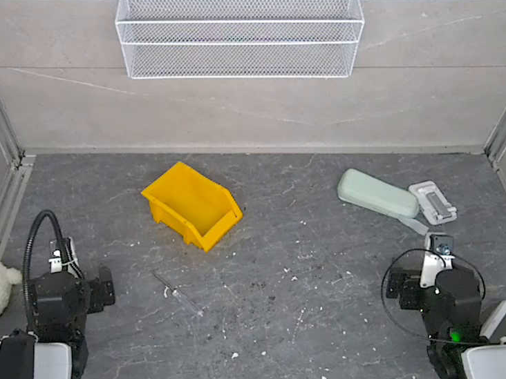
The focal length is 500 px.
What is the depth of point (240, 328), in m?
0.940
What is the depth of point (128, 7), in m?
0.943
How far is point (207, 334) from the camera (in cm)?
93.5
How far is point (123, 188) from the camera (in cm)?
117.0
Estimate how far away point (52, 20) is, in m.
1.007
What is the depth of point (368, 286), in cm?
100.1
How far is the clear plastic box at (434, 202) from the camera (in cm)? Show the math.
Actual size: about 11.2 cm
Edges: (420, 181), (448, 224)
Apparent size = sqrt((448 - 420)^2 + (224 - 181)^2) = 51 px
Distance from the camera = focal length * actual size / apparent size = 500 * 11.2 / 51 = 109.8 cm
